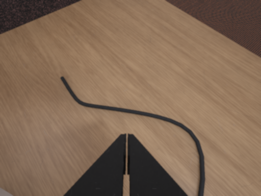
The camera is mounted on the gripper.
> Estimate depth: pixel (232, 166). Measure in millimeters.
approximately 216mm
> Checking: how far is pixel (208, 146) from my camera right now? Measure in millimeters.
approximately 228mm
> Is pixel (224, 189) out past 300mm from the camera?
nope
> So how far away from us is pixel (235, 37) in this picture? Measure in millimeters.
approximately 1479mm
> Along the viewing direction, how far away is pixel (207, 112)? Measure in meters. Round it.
approximately 0.25m
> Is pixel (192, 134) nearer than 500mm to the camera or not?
yep
